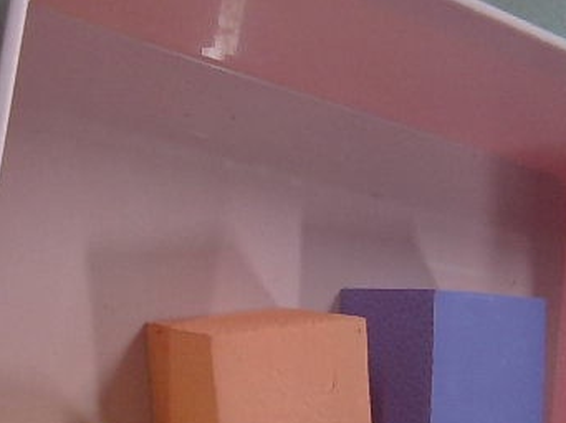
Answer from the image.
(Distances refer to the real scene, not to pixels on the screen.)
What's the length of the vector from the spot at pixel (465, 42) to the spot at pixel (7, 304)?
18.8 cm.

What's the length of the vector from the spot at pixel (427, 99) to the spot at pixel (532, 233)?
11.6 cm.

What's the length of the vector from the spot at pixel (282, 354) to the spot at pixel (38, 359)?
8.9 cm.

